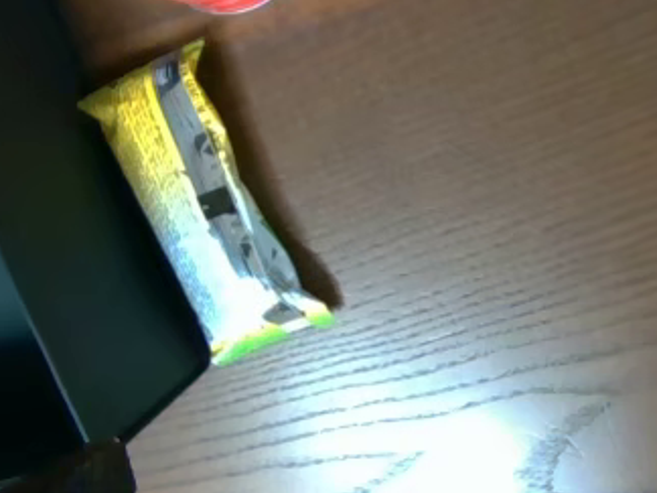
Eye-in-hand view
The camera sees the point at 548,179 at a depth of 25 centimetres.
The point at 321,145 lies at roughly 27 centimetres from the camera.
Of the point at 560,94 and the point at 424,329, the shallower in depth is the point at 560,94.
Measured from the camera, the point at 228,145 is 26 centimetres away.
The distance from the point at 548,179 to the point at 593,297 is 5 centimetres.
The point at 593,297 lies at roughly 25 centimetres from the camera.
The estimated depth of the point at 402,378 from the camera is 28 centimetres.
